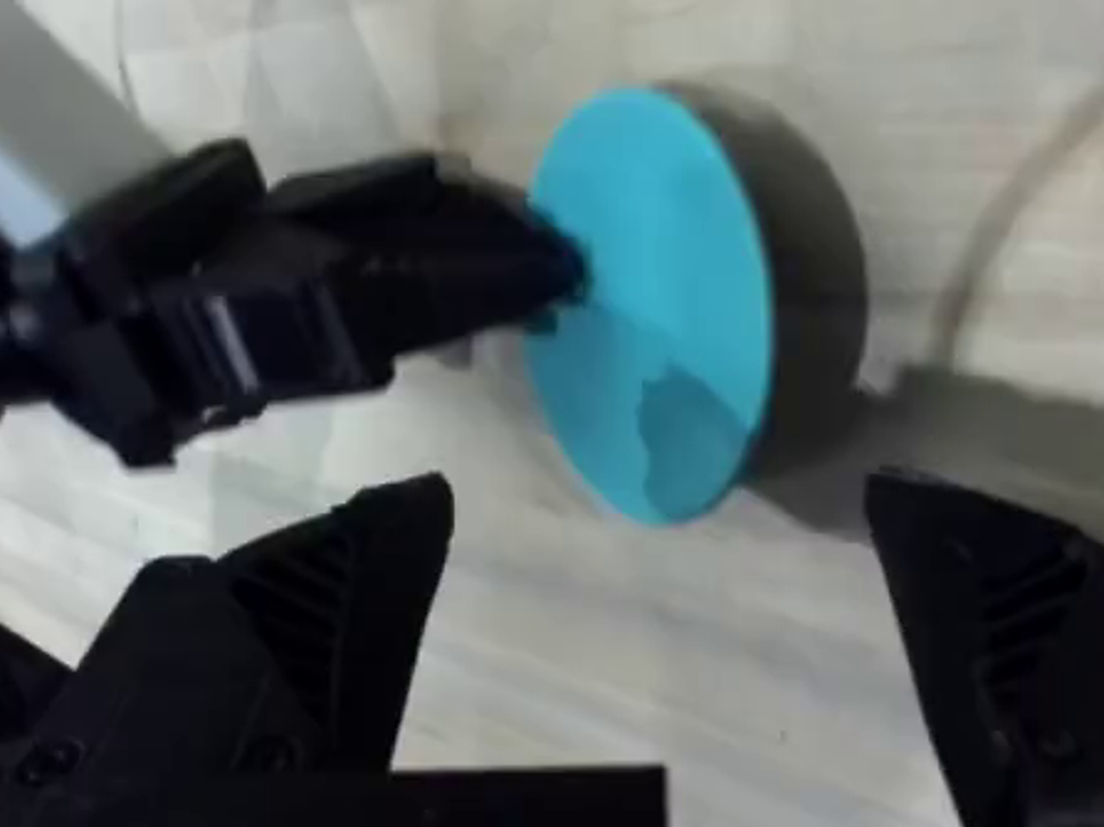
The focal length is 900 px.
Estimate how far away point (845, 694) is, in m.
0.266
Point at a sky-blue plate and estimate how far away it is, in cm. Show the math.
Location: (650, 366)
Endpoints: (650, 90), (650, 522)
Apparent size = 522 - 90 = 432 px
Real size: about 11.4 cm
Distance from the camera = focal length * real size / apparent size = 900 * 11.4 / 432 = 23.8 cm
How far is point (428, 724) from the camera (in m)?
0.410
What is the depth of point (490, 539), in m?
0.344
